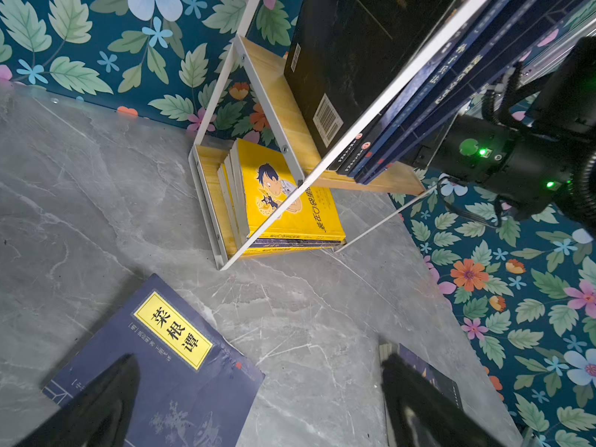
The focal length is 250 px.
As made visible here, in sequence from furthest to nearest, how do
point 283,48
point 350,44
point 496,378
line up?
1. point 496,378
2. point 283,48
3. point 350,44

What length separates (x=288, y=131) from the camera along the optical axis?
248 mm

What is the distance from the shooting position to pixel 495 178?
0.272 m

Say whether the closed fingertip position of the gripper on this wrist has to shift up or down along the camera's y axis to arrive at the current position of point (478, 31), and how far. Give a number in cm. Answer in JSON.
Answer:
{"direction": "up", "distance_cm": 16.5}

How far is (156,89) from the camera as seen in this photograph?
39.9cm

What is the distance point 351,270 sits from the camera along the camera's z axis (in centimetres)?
57.1

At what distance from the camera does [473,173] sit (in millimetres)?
280

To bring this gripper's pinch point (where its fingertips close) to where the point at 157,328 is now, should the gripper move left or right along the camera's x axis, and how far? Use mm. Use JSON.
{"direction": "left", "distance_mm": 142}

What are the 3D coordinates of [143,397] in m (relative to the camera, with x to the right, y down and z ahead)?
(-0.153, 0.161, 0.226)

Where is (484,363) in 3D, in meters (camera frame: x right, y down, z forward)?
(0.520, 0.370, 0.786)

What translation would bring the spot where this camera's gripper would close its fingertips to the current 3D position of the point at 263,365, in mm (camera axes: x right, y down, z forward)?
(-34, 128, 242)

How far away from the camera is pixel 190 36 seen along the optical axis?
36.3 cm

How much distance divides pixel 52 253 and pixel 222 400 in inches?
9.54

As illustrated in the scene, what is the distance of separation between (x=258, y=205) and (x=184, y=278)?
0.454ft

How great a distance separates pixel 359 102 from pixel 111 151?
0.346m

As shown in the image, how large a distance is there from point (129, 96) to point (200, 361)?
1.333 feet

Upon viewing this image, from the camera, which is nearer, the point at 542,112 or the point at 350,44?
the point at 350,44

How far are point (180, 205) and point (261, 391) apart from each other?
272 mm

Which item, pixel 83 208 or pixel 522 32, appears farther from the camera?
pixel 83 208

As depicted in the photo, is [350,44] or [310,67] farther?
[310,67]

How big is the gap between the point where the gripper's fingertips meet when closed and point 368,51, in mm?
220

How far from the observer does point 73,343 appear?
216 millimetres

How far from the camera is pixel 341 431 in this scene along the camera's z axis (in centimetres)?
36.4

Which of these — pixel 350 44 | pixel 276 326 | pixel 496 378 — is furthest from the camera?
pixel 496 378

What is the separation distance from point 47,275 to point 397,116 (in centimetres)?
36.9

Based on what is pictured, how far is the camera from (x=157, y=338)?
253mm

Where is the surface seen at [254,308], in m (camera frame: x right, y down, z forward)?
(-0.067, 0.120, 0.366)
